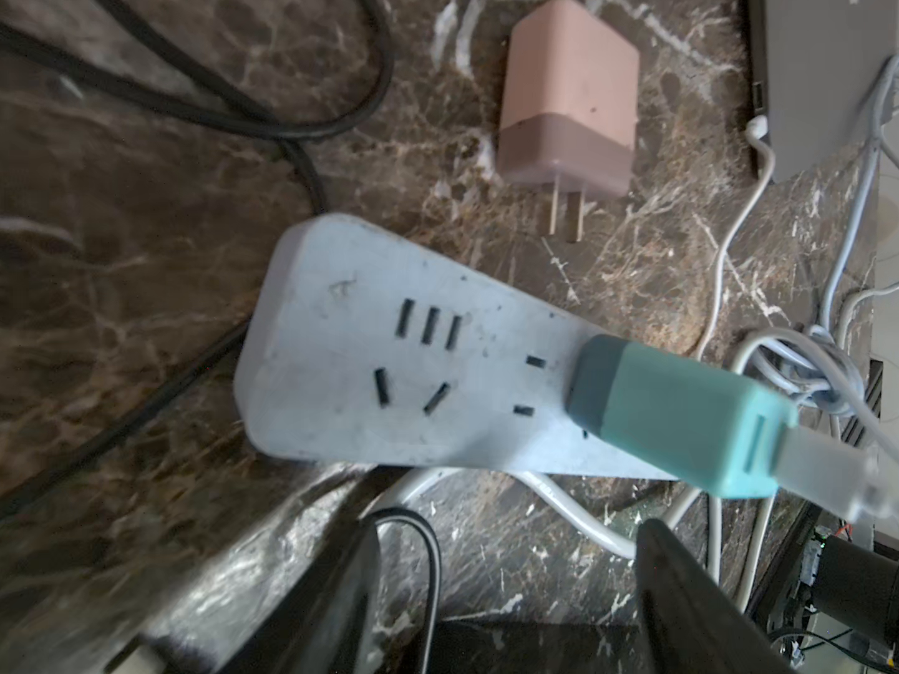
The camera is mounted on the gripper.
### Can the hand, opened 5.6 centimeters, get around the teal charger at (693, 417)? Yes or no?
Yes.

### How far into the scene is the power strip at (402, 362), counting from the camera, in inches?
Approximately 3.5 inches.

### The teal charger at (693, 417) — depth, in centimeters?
Approximately 9.5 centimeters.

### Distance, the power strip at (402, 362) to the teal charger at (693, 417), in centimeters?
Approximately 6.6 centimeters.

